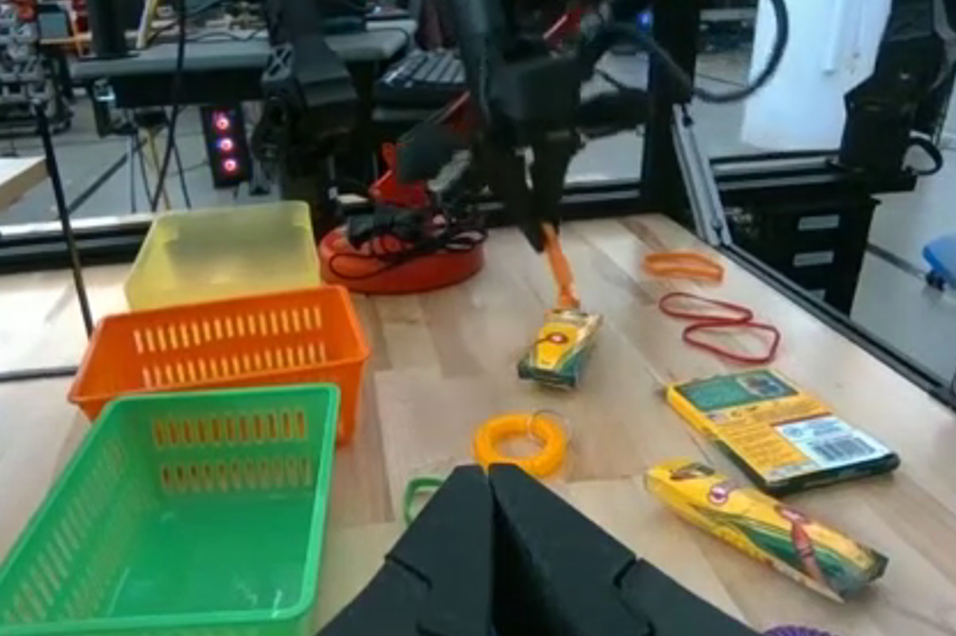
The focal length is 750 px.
> Would a 10 mm gap between the fingers be wide enough for the yellow crayon box @ (733, 512)?
A) Yes
B) No
B
> in this photo, which way does the orange tray @ (284, 335) have to slide to end up at the yellow crayon box @ (733, 512): right or left?
A) right
B) left
A
> Which horizontal direction should the green tray @ (167, 554) be moved so that it is in the centre of the image, not off to one side?
A) left
B) right
B
> Is the orange tray @ (284, 335) a place that the yellow crayon box @ (733, 512) reaches by moving closer to the camera or farther from the camera?
A) farther
B) closer
A
> Up or down in the image: which way must the yellow crayon box @ (733, 512) move to reach the orange tray @ (284, 335)?
A) up
B) down
A
